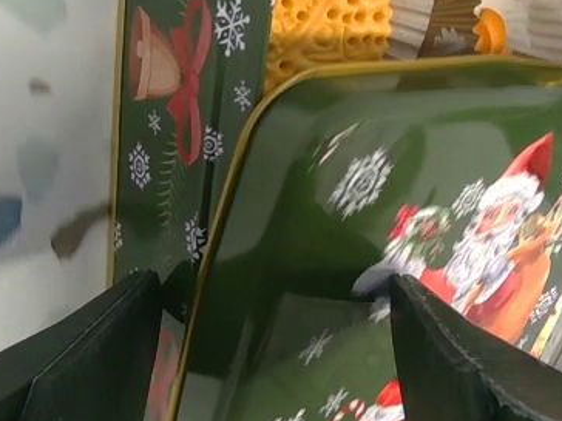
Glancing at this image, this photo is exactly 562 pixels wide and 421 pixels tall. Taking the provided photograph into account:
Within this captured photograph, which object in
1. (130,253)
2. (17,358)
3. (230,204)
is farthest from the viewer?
(130,253)

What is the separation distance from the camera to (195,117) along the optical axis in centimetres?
12.5

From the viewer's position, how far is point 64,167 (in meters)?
0.153

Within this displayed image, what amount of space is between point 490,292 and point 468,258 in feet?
0.111

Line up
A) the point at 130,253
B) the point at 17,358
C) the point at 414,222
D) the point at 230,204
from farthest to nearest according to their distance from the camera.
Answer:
the point at 130,253 → the point at 414,222 → the point at 230,204 → the point at 17,358

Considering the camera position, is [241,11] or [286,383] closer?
[241,11]

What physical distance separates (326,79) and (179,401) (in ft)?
0.279

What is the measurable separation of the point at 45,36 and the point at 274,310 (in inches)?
3.14

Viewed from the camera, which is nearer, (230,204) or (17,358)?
(17,358)

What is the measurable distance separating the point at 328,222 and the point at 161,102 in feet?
0.156

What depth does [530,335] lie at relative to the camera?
255 mm

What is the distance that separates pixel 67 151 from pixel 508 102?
11.0cm

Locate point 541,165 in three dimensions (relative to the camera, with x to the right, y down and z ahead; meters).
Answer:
(0.075, -0.013, 0.171)

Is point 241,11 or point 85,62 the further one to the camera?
point 85,62

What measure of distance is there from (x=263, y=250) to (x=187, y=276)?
3.0 centimetres

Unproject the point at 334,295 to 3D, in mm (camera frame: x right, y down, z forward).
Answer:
(12, 19, 135)

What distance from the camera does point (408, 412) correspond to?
0.131 m

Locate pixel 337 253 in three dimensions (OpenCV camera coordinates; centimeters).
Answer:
(1.2, 0.9, 12.8)

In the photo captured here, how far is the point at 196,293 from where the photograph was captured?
135 millimetres

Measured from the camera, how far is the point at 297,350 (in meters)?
0.139

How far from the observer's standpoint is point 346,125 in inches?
4.38

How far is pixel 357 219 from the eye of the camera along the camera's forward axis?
0.126 metres

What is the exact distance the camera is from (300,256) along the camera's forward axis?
0.395 ft
